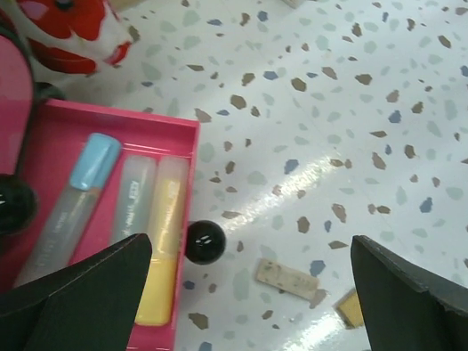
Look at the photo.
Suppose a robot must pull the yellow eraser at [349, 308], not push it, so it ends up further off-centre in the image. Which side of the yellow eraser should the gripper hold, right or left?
right
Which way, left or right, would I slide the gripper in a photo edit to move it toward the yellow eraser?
right
